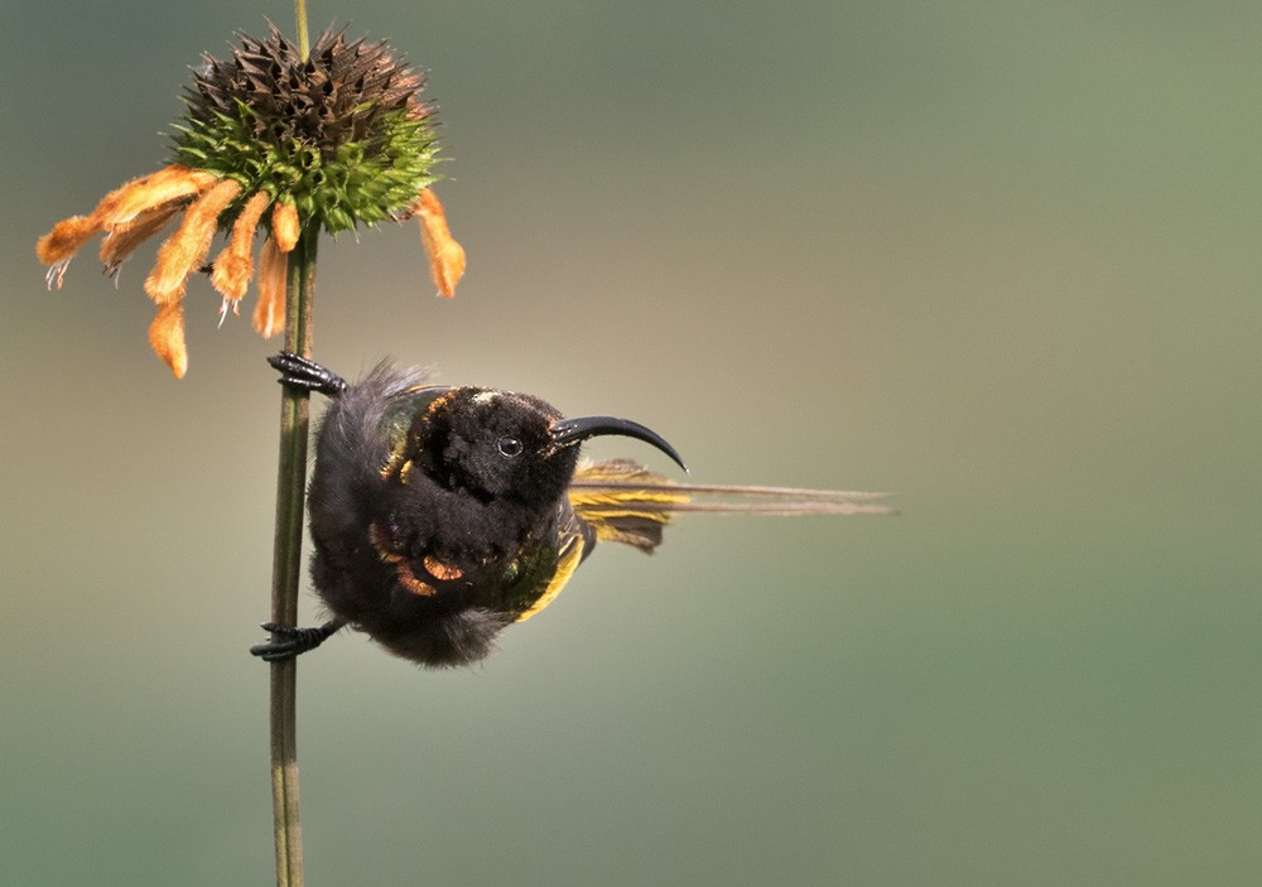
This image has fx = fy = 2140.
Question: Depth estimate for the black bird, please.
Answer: 0.459 metres

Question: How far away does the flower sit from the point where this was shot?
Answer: 0.428 metres

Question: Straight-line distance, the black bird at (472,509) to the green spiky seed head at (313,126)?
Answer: 0.088 metres

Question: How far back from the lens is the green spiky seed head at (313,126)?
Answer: 0.430 metres

